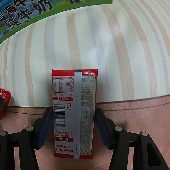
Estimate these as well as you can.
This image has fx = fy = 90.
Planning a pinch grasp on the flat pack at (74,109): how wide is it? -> A gripper closing on the flat pack at (74,109) needs an opening of about 5.1 cm.
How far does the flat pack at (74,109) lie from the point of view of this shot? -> The flat pack at (74,109) lies at roughly 10.9 cm from the camera.
